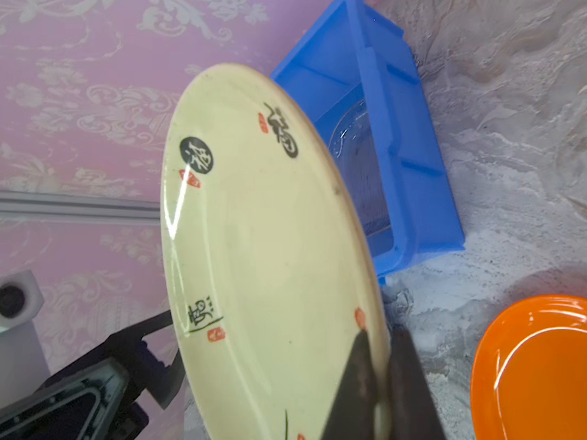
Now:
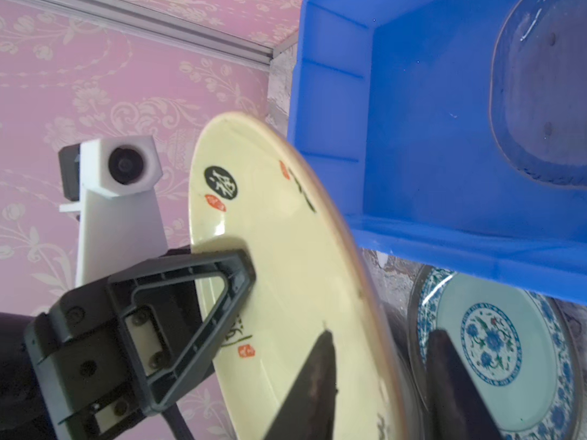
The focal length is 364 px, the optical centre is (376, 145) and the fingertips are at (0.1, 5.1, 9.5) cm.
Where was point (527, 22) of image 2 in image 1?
[341, 141]
